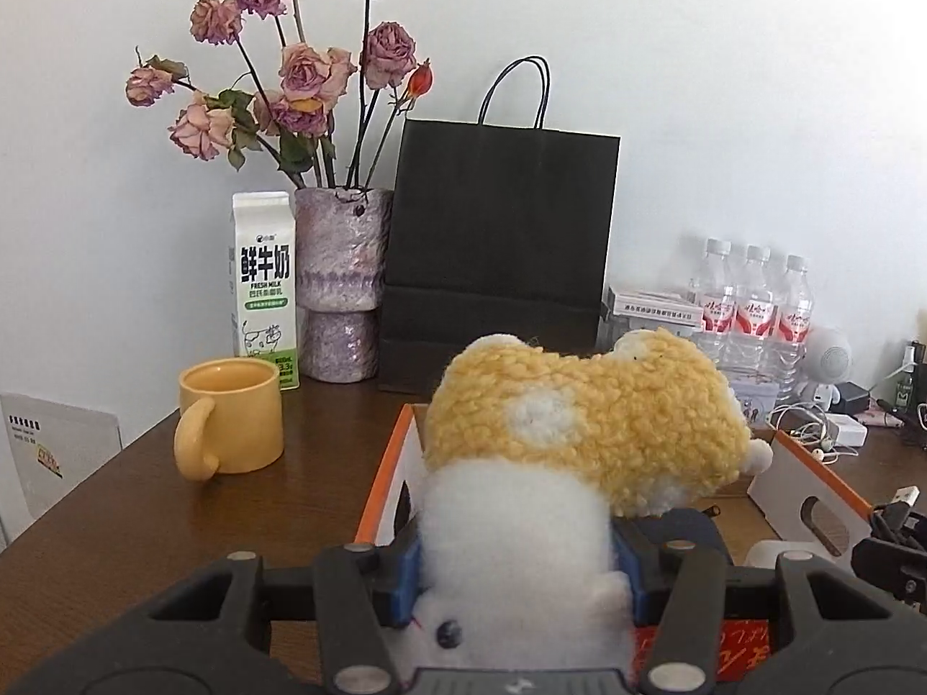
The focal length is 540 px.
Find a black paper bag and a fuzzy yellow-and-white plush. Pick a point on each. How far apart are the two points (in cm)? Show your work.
Black paper bag: at (498, 239), depth ≈ 59.2 cm
Fuzzy yellow-and-white plush: at (642, 421), depth ≈ 14.1 cm
Gap across the image ≈ 18.8 cm
Depth gap = 59.2 - 14.1 = 45.1 cm
Total distance = √(gap across the image² + depth gap²) = √(18.8² + 45.1²) = 48.9 cm
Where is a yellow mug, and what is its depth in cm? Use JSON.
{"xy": [230, 431], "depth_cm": 39.6}
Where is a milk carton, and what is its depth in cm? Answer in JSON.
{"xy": [263, 255], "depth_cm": 53.8}
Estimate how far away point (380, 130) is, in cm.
62.6
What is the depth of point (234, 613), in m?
0.07
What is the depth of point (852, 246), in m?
0.68
